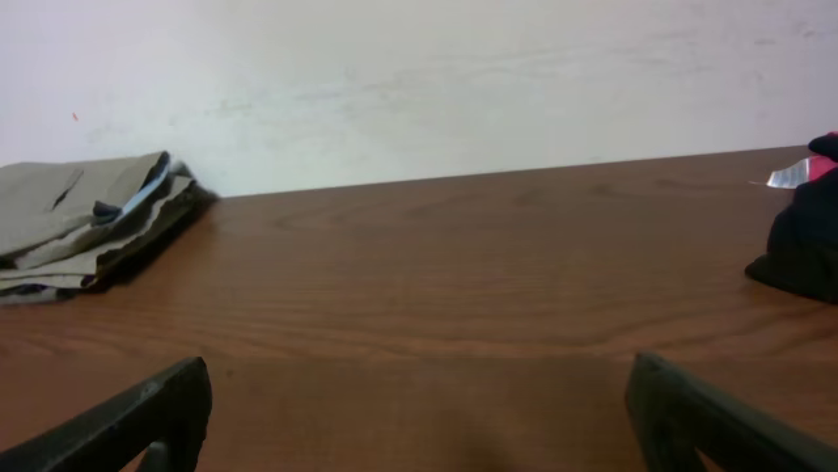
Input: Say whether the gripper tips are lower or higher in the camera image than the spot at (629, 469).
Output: higher
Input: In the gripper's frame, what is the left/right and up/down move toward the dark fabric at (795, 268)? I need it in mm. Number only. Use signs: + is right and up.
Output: [+286, -84]
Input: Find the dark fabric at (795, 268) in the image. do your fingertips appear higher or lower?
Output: lower
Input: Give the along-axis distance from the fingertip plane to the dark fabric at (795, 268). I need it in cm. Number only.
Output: 20.9
